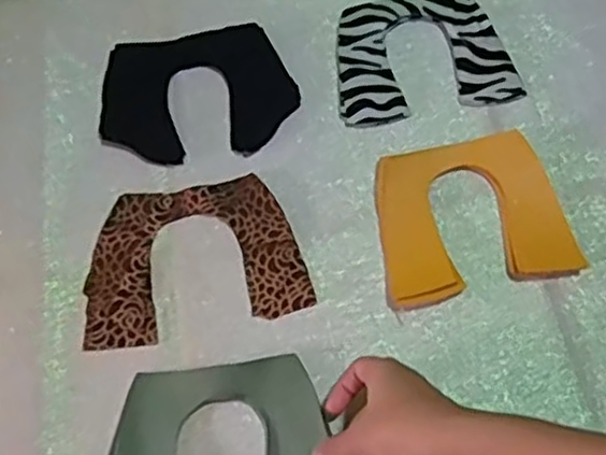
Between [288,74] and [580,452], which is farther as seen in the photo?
[288,74]

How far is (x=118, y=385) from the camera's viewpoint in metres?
0.567

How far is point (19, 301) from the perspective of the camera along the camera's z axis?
0.588 meters

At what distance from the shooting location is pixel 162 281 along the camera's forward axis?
59.6 cm

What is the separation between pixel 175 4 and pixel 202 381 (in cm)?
34.1

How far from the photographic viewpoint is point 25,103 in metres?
0.658

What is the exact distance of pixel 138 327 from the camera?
1.911 feet

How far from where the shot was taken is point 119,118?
0.652 metres

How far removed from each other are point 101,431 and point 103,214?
0.540 feet

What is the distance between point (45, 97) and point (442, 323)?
1.241ft

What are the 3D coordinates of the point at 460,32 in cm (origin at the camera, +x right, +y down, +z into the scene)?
(14.0, -17.4, 66.2)

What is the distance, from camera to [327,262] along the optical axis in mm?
597

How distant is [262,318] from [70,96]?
0.837ft

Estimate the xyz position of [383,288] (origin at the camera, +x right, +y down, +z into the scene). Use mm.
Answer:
(62, 47, 584)

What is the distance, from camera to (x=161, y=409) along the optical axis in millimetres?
560

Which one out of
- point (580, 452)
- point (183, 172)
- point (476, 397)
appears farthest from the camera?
point (183, 172)

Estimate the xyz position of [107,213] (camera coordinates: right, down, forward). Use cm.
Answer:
(-15.2, -1.2, 61.8)

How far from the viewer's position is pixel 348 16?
26.85 inches

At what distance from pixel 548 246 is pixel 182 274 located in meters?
0.283

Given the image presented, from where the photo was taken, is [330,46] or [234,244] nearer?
[234,244]

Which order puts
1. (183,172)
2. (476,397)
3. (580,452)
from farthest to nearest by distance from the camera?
(183,172)
(476,397)
(580,452)

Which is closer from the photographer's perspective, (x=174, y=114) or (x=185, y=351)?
(x=185, y=351)

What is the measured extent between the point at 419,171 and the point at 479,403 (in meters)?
0.188
